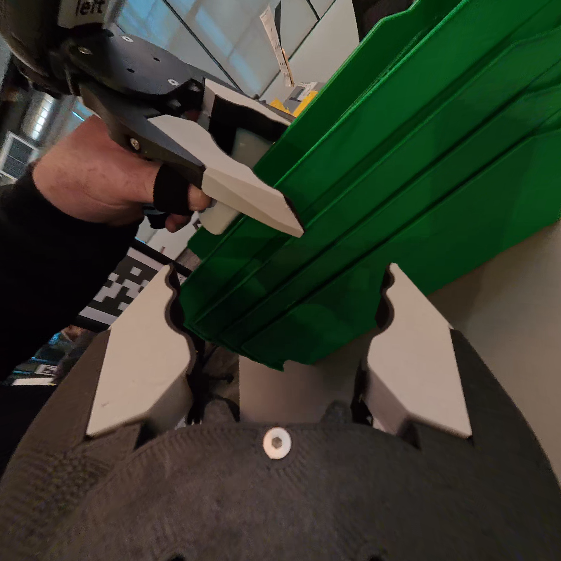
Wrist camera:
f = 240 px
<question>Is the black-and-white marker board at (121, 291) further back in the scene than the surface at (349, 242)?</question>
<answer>yep</answer>
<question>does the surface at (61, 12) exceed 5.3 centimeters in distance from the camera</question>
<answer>yep</answer>
